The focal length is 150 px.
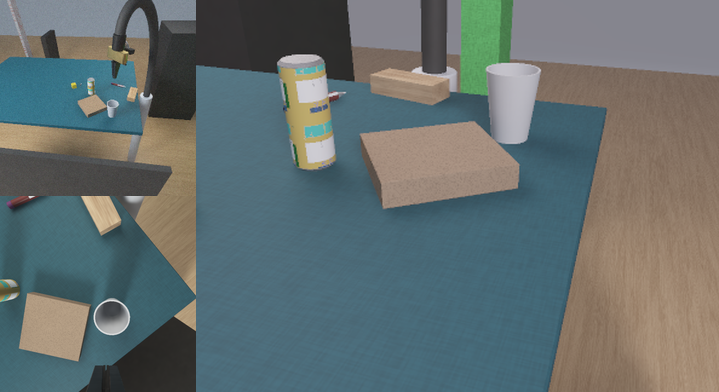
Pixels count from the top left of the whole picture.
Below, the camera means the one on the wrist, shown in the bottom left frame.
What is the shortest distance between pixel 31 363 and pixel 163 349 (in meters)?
0.71

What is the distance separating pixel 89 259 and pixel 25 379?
0.39 metres

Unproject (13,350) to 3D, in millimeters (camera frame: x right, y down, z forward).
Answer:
(-239, 159, 453)

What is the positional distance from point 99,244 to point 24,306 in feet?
0.87

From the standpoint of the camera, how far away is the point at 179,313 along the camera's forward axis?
1.28m

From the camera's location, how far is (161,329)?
1.06 m

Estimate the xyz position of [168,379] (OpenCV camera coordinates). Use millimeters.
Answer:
(314, 382, 660)

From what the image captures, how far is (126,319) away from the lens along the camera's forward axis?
0.33 meters

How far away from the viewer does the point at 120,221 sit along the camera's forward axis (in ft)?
1.18

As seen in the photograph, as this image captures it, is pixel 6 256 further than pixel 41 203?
Yes

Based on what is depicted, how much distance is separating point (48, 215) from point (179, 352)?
803 millimetres

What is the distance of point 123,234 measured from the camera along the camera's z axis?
385 millimetres

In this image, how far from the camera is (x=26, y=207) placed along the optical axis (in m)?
0.40

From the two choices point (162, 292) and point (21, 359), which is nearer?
point (162, 292)

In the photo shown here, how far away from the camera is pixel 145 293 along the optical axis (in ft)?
1.30

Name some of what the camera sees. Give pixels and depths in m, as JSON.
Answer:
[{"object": "cup", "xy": [111, 317], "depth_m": 0.405}, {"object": "marker", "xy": [19, 200], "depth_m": 0.386}, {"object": "block", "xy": [102, 212], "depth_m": 0.352}, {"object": "box", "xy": [54, 325], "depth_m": 0.398}]

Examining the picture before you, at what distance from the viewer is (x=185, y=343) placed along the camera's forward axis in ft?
2.51

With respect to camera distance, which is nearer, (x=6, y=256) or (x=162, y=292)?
(x=162, y=292)
